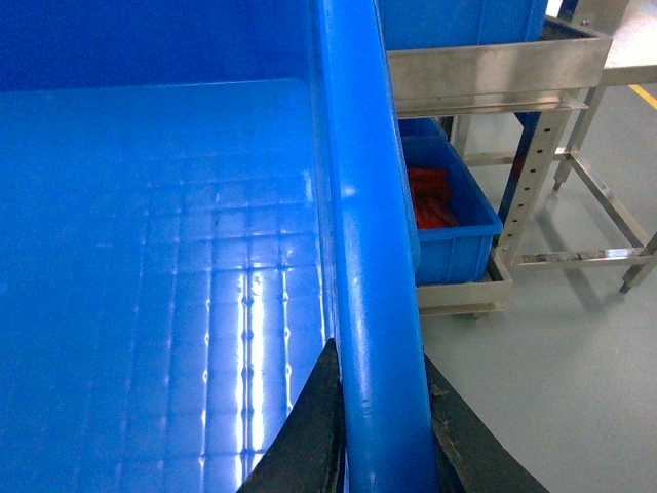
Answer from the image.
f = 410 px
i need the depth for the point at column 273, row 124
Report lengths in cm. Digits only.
28.2
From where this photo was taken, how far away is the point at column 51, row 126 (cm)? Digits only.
28.3
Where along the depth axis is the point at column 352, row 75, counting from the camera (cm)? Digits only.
9.6
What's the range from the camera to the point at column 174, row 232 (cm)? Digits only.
25.6
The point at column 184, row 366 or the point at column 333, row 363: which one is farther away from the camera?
point at column 184, row 366
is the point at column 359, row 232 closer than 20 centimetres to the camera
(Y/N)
Y
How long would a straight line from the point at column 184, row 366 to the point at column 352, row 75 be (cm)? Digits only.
18.7
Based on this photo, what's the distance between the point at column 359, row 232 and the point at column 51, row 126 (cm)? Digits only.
29.4
